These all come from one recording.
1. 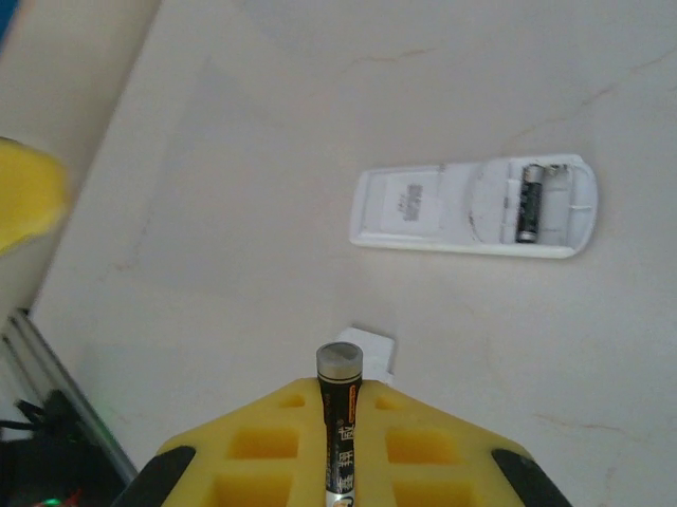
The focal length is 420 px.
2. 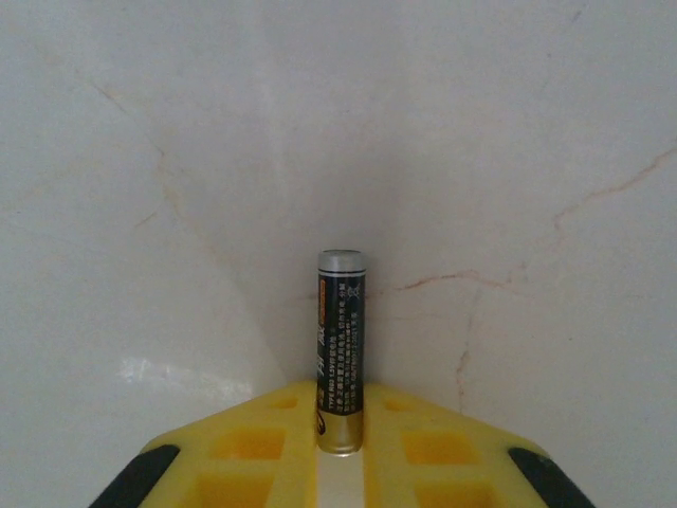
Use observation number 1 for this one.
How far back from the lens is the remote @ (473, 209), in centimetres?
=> 23.7 cm
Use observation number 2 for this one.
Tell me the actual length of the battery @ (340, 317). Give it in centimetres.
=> 4.2 cm
